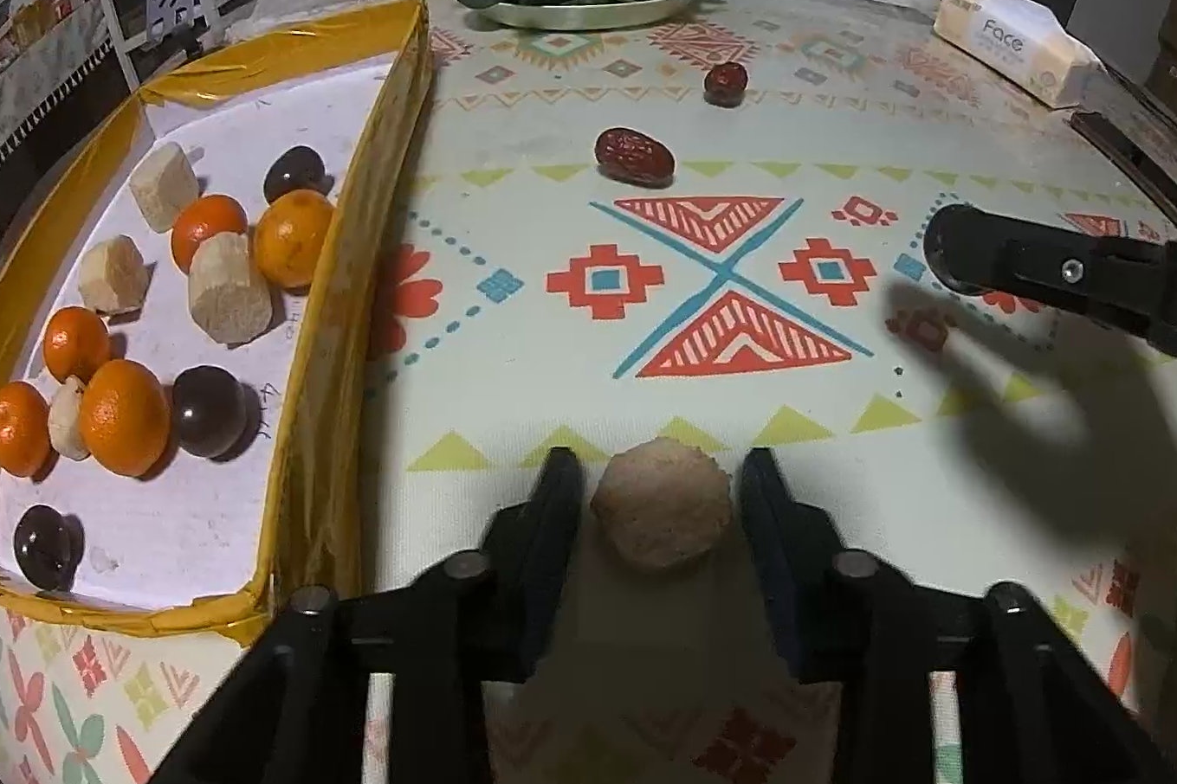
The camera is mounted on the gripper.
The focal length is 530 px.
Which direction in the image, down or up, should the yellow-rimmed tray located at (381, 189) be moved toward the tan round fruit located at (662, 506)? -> down
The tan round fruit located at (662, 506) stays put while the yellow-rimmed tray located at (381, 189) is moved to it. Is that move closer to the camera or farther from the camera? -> closer
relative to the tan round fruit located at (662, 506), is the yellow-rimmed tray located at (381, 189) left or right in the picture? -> left
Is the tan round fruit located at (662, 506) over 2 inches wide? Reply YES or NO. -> NO
